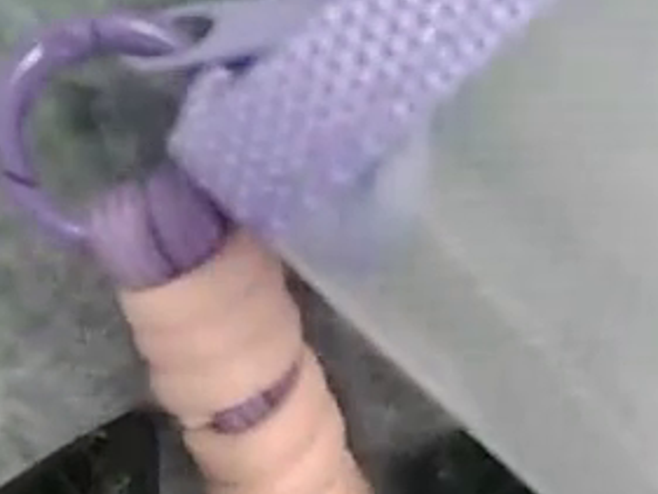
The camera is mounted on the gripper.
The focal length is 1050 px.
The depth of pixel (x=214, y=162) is 0.084 m.
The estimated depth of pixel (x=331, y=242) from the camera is 0.104 m.
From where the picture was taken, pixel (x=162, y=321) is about 0.092 m away.
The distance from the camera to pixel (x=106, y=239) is 0.088 m.
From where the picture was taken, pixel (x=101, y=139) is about 0.100 m away.
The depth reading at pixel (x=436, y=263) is 0.108 m.
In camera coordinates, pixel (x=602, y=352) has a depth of 0.114 m.
